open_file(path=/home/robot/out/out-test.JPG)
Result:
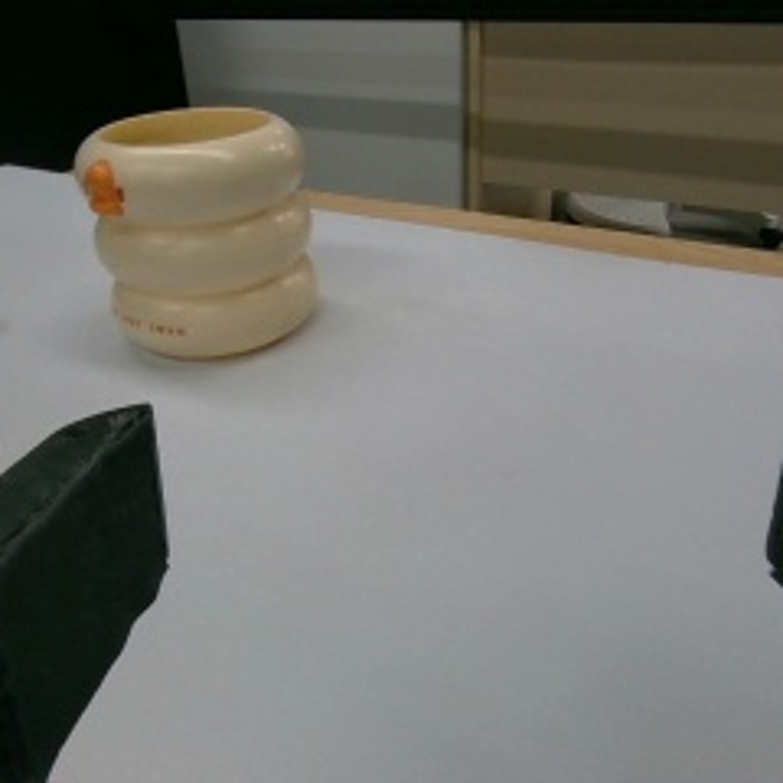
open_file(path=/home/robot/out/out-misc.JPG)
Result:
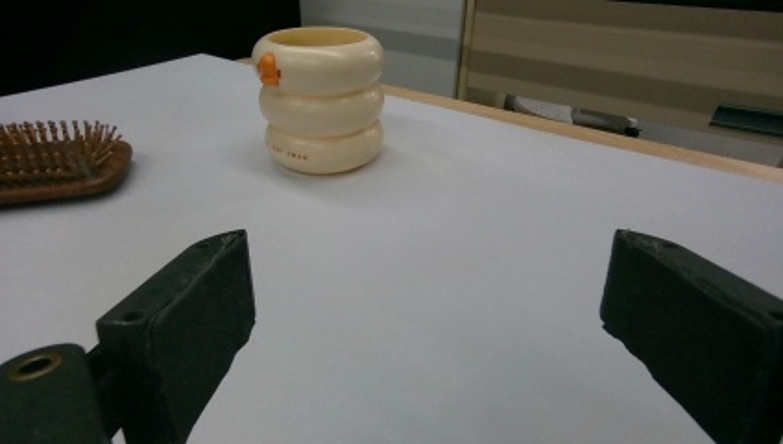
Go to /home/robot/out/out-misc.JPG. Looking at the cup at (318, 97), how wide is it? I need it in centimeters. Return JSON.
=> {"estimate_cm": 9.7}
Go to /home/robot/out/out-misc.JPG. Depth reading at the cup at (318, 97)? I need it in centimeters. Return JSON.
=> {"estimate_cm": 29.4}
